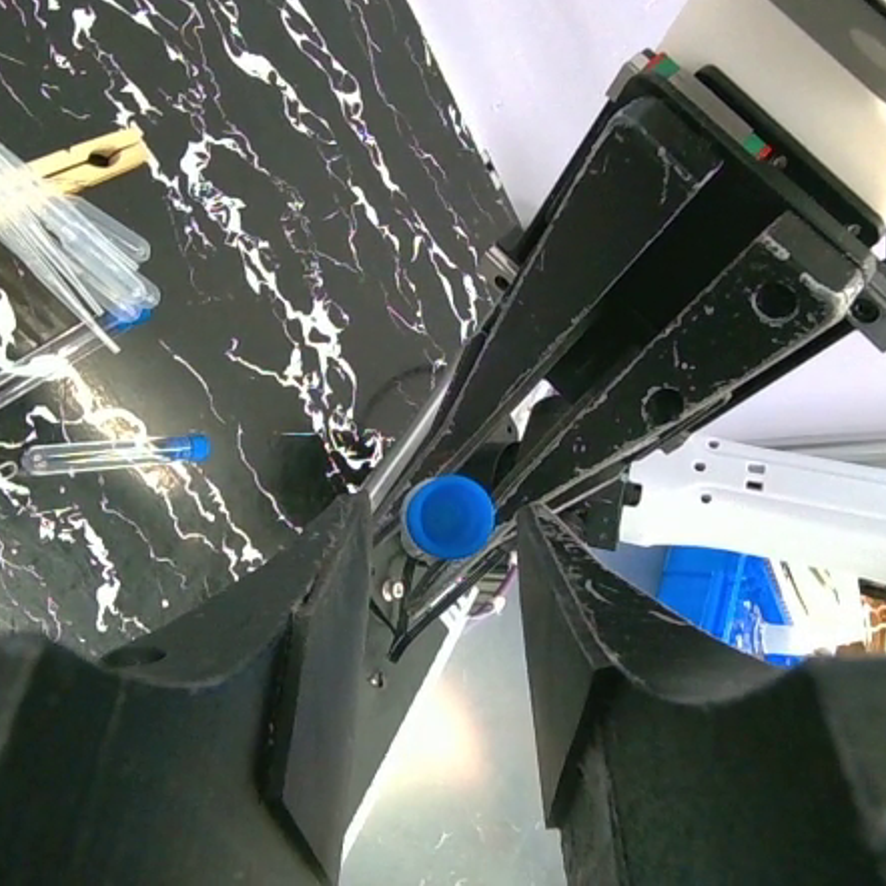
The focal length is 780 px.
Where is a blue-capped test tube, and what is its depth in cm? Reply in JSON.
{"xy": [141, 454], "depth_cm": 36.9}
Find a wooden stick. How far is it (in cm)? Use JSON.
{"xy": [69, 169], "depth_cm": 34.2}
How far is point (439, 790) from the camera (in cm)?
51.3
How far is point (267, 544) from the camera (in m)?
0.424
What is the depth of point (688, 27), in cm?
15.4
